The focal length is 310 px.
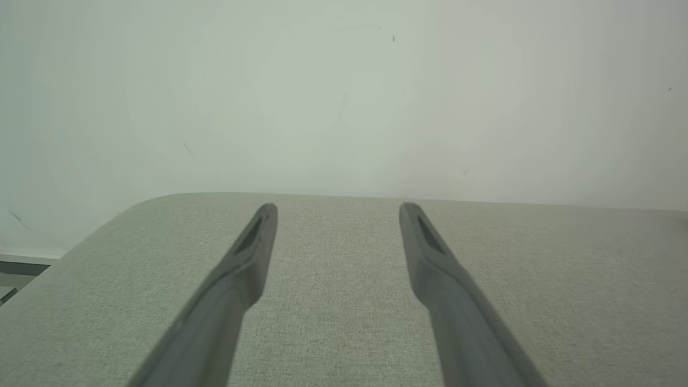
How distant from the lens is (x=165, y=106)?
0.608m

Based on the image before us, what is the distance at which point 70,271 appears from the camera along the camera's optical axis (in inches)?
12.46

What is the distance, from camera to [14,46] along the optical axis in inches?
22.09

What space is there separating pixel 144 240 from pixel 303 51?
42.3 cm

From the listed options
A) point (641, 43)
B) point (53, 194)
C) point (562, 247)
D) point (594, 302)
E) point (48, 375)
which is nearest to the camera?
point (48, 375)

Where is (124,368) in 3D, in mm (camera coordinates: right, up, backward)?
(-163, -131, -211)

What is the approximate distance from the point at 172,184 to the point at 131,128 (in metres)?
0.142

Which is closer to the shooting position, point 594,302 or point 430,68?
point 594,302

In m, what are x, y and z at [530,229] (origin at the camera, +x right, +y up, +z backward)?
(0.252, -0.048, -0.411)

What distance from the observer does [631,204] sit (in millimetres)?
691

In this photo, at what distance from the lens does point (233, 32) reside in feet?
1.840

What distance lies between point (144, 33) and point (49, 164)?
1.279 feet

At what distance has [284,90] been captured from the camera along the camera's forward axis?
0.600m

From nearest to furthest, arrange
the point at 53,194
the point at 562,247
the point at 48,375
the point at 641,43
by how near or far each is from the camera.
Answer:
1. the point at 48,375
2. the point at 562,247
3. the point at 641,43
4. the point at 53,194

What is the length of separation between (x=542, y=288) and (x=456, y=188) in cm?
39.9

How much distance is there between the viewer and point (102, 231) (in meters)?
0.403

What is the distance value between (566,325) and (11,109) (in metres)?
1.019

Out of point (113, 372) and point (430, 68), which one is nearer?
point (113, 372)

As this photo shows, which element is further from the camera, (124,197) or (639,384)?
(124,197)

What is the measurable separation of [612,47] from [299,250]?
2.273 ft

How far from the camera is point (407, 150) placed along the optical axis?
0.645 metres

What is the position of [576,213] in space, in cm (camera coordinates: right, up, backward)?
(36.8, -3.1, -48.0)

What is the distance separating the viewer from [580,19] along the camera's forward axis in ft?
1.817
